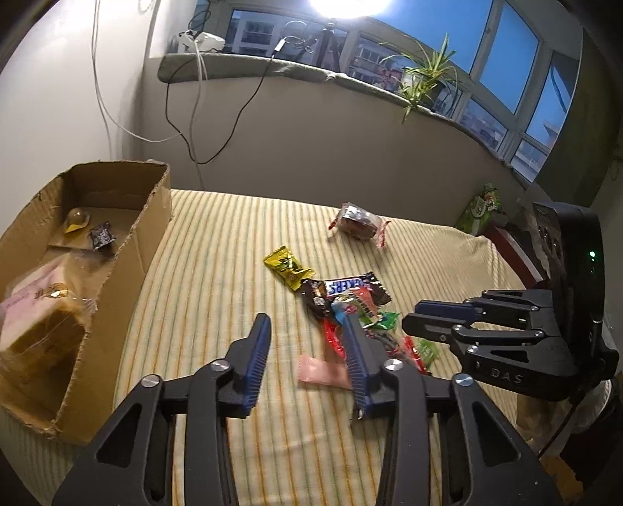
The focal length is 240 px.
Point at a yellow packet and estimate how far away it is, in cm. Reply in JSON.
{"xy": [285, 266], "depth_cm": 22.8}
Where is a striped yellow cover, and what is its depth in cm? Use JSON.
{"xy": [217, 273], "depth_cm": 21.0}
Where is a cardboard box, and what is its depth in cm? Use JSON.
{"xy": [128, 249], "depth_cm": 13.3}
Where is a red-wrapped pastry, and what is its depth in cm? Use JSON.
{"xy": [358, 222], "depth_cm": 27.5}
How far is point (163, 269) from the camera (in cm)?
19.4
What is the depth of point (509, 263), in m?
0.677
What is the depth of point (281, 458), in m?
0.115
